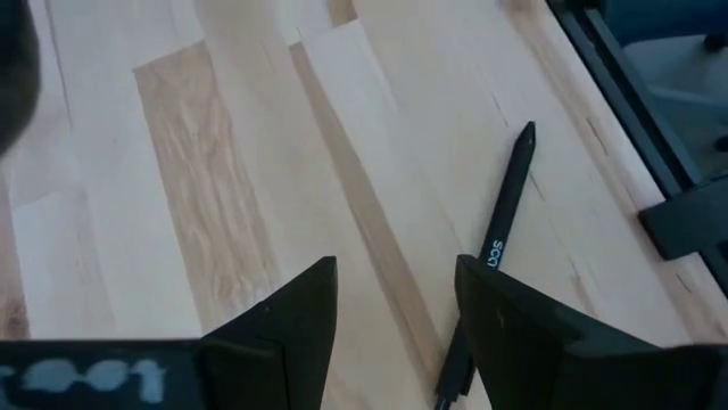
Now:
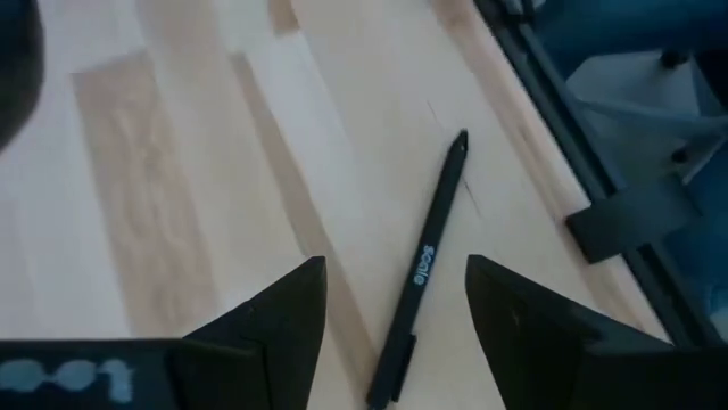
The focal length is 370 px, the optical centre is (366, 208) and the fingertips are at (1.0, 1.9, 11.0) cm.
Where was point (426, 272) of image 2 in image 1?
[495, 267]
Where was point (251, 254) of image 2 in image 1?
[314, 244]
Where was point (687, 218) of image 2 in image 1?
out of view
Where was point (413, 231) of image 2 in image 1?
[480, 226]
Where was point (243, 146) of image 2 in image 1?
[304, 138]
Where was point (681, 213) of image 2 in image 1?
out of view
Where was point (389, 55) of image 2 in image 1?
[451, 46]
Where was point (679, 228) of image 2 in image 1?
out of view
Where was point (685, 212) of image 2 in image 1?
out of view
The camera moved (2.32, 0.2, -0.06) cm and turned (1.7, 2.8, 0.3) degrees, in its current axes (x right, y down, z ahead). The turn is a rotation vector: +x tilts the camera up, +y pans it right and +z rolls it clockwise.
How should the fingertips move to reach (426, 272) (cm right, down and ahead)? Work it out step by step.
Same point in image 1: (495, 267)
Lens distortion: small
With the camera's turn undone = (495, 267) rotated by (-1.7, -2.8, -0.3) degrees = (476, 277)
Shift in x = 476 - 426 = 50 px
Pixels from centre = 476 - 366 = 110 px
Depth = (focal length · move right - pixels from centre · move ahead) / shift = (370 · 2.32 - 110 · (-0.06)) / 50 = (858.4 - (-6.6)) / 50 = 865 / 50 = 17.3 cm
Right of the camera = (x - centre x) · depth / focal length = (426 - 366) · 17.3 / 370 = 2.8 cm
Down from the camera = (y - centre y) · depth / focal length = (272 - 208) · 17.3 / 370 = 3.0 cm
From the fingertips = (right, down, depth) - fingertips = (2.8, 3.0, 17.3) - (1.0, 1.9, 11.0) = (1.8, 1.1, 6.3) cm
Between the fingers? no
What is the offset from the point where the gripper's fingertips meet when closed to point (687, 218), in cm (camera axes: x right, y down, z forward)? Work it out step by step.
Same point in image 1: out of view, so can't triangulate
Depth by eye ≈ 17.2 cm
Right of the camera ≈ 15.2 cm
Down from the camera ≈ 0.4 cm
From the fingertips = (right, down, depth) - fingertips = (15.2, 0.4, 17.2) - (1.0, 1.9, 11.0) = (14.2, -1.5, 6.2) cm
Between the fingers? no
